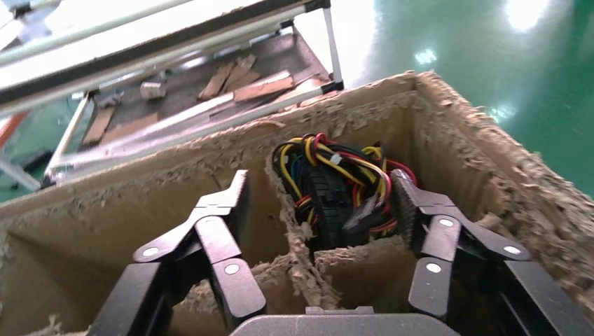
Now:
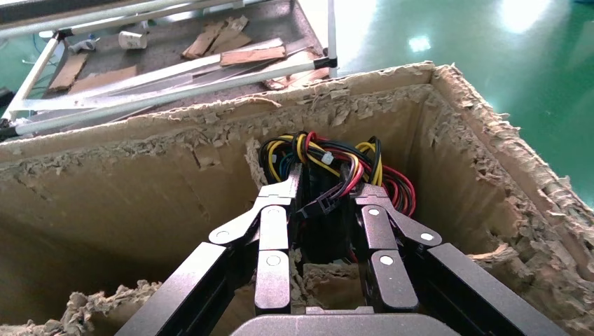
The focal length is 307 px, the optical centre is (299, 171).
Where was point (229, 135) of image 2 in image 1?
[243, 156]
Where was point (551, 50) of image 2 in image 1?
[560, 45]
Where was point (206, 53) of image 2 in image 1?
[220, 93]
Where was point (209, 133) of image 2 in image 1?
[225, 157]
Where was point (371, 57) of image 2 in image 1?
[377, 75]
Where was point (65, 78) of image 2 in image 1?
[96, 132]
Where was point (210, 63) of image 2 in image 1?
[224, 101]
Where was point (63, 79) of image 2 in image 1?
[94, 133]
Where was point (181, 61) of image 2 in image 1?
[197, 103]
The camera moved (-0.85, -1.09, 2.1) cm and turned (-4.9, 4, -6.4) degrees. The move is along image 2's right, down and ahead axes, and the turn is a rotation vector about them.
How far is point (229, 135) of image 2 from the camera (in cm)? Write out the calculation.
Match in image 1: (243, 156)
Lens distortion: small
With the camera's turn undone = (243, 156) rotated by (4.9, -4, 6.4) degrees = (224, 122)
Parallax in y = 122 - 135 = -13 px
Pixels from centre = 122 - 171 = -49 px
Depth = (focal length * move down - pixels from centre * move ahead) / parallax = (307 * (-1.09) - (-49) * 2.1) / (-13) = (-334.63 - (-102.9)) / (-13) = -231.73 / (-13) = 17.8 cm
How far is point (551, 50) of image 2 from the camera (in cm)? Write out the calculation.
Match in image 1: (560, 45)
Lens distortion: small
With the camera's turn undone = (560, 45) rotated by (4.9, -4, 6.4) degrees = (546, 50)
Parallax in x = 546 - 551 = -5 px, too small to triangulate
Estimated depth ≈ 169.5 cm
